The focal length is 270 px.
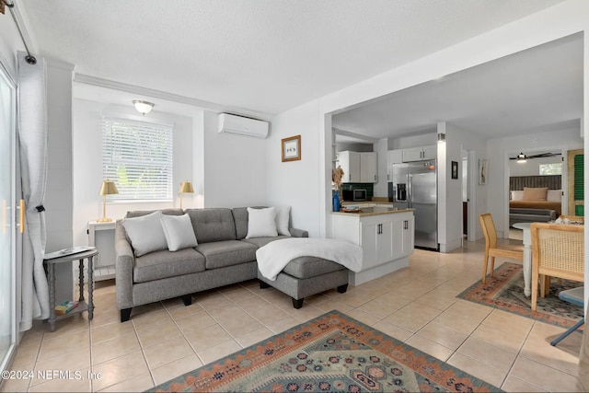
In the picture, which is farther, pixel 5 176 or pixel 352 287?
pixel 352 287

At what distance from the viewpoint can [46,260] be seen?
7.39 ft

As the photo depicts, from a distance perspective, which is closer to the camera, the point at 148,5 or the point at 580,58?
the point at 148,5

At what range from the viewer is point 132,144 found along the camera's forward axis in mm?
3891

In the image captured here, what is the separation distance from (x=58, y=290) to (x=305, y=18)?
3.30 metres

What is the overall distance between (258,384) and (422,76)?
2914 mm

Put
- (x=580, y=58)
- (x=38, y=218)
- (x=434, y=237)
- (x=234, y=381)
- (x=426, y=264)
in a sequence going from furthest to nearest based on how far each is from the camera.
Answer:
1. (x=434, y=237)
2. (x=426, y=264)
3. (x=580, y=58)
4. (x=38, y=218)
5. (x=234, y=381)

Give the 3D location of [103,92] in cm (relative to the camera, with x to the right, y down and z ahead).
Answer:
(-232, -127, 333)

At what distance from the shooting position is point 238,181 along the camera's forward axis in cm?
446

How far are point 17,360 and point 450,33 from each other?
4035 millimetres

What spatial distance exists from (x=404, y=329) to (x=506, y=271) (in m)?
2.59

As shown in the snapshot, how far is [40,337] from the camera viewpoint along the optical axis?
2168 mm

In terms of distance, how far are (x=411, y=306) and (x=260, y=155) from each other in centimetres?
321

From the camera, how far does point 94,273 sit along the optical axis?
3.33 m

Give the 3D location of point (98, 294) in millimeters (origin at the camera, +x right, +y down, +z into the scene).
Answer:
(-2187, 1096, 3047)

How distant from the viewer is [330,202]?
3805mm

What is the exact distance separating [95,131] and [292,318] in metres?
3.47

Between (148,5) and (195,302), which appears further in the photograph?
(195,302)

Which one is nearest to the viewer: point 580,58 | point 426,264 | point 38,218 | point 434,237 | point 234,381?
point 234,381

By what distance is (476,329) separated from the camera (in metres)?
2.26

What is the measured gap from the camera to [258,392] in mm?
1571

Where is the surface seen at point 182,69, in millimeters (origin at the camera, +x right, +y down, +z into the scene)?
(-1177, -1336, 2881)

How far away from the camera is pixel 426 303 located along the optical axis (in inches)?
110
